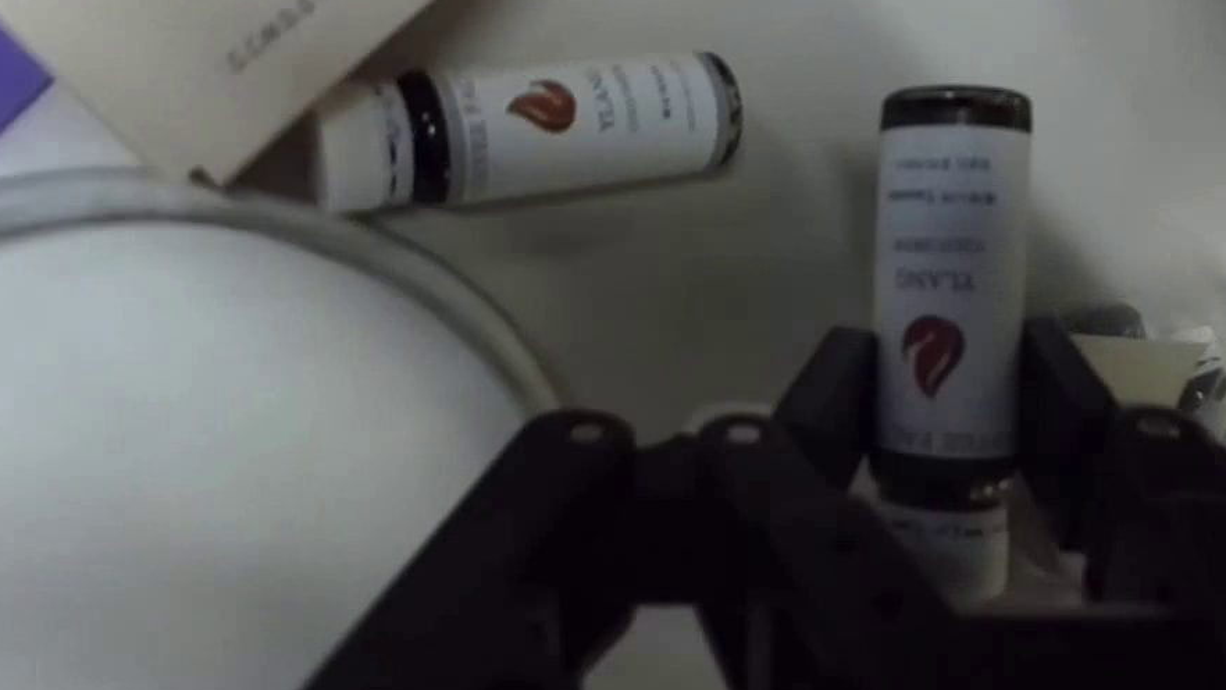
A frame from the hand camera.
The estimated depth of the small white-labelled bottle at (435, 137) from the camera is 0.17 m.
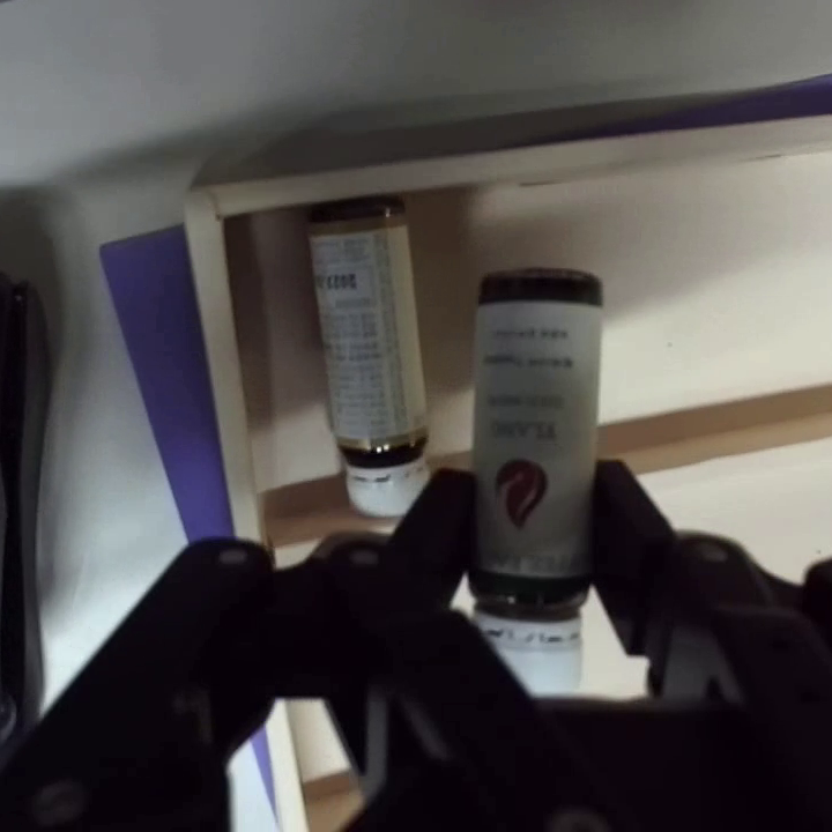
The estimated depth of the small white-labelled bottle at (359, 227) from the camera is 0.20 m.
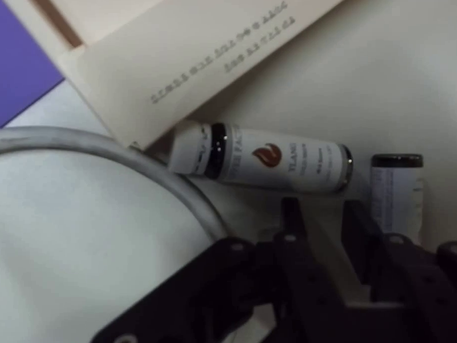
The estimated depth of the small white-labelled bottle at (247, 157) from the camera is 0.15 m.
